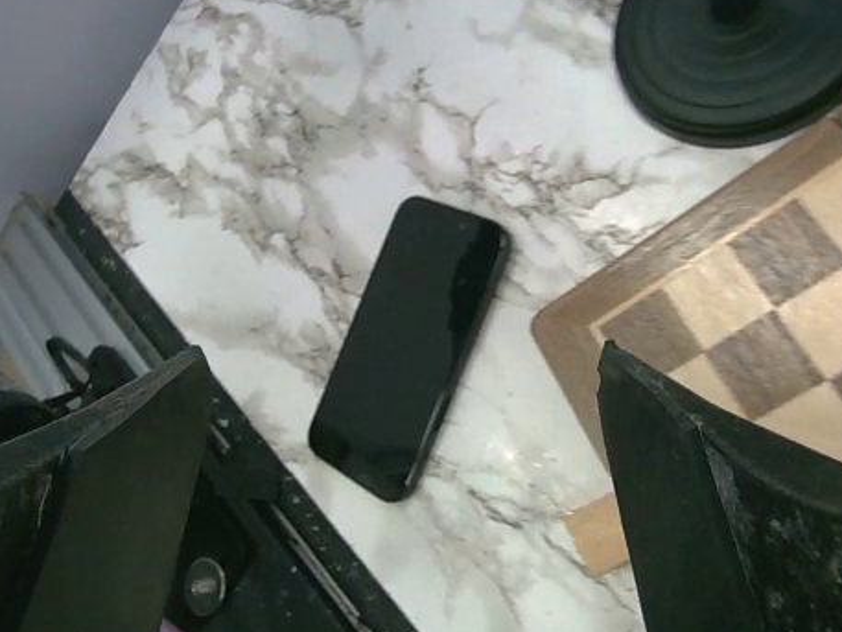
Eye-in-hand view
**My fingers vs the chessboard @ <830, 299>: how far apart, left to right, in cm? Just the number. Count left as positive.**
-14.8

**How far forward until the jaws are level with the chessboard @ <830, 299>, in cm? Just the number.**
7.6

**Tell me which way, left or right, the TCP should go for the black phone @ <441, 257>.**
right

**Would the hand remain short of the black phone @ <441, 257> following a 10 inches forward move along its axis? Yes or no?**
no

